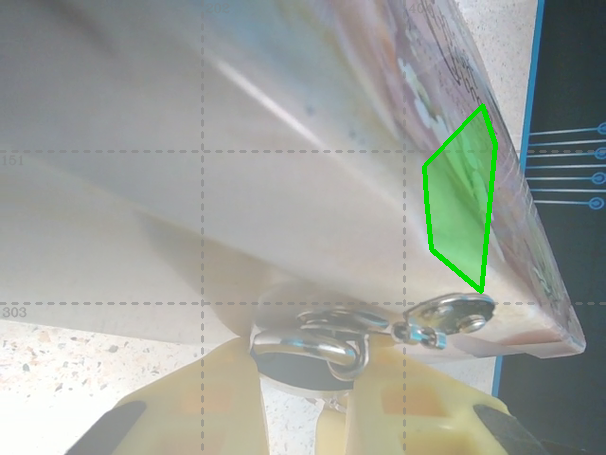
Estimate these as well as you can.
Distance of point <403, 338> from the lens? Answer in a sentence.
In camera coordinates, point <403, 338> has a depth of 75 mm.
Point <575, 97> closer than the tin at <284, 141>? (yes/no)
no
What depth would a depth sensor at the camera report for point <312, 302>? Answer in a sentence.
The scene depth at point <312, 302> is 72 mm.
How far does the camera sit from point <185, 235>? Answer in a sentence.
The range from the camera to point <185, 235> is 56 mm.
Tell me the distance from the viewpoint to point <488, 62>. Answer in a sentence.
The scene depth at point <488, 62> is 435 mm.
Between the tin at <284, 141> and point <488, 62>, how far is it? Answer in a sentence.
The Euclidean distance from point <488, 62> to the tin at <284, 141> measures 489 mm.
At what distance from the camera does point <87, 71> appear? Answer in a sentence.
The z-distance from the camera to point <87, 71> is 35 mm.
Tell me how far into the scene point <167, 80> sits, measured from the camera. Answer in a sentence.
Seen from the camera, point <167, 80> lies at a depth of 36 mm.
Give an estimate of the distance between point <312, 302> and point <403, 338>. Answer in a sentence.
Point <312, 302> and point <403, 338> sit about 21 mm from each other.
